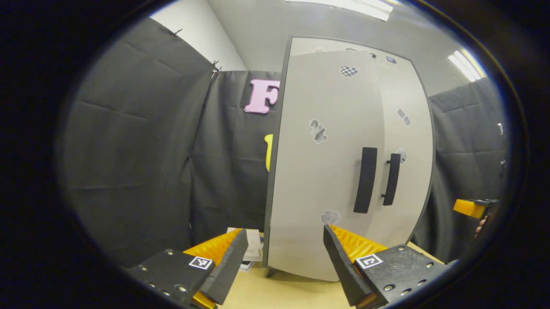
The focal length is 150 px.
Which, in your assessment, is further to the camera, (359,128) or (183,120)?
(183,120)

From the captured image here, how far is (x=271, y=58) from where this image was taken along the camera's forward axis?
2.049 metres

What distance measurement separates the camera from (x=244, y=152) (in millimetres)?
996

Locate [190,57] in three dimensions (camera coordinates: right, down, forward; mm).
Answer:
(-623, -798, 719)

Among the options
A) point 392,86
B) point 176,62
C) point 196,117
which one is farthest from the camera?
point 196,117

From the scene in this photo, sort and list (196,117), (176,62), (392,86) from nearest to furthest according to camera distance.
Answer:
(392,86) → (176,62) → (196,117)

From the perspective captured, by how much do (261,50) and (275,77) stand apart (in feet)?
4.650

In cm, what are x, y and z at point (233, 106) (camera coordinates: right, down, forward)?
(-31.7, -40.3, 103.4)

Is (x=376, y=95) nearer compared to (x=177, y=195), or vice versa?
(x=376, y=95)

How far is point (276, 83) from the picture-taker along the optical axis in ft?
3.480

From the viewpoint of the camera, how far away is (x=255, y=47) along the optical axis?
175.7cm

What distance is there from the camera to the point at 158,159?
64.4cm

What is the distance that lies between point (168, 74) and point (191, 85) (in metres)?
0.240

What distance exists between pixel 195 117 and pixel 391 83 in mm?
1125

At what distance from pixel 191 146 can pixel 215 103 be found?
1.350ft

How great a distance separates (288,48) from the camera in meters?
0.427

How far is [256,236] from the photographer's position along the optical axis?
0.730 m

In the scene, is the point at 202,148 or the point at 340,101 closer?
the point at 340,101

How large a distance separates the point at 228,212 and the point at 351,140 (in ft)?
3.131

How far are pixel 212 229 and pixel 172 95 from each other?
1.085m

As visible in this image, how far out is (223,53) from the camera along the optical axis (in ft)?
4.869

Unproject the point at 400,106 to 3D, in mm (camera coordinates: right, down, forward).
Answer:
(344, -151, 281)

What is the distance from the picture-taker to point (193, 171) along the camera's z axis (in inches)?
37.19
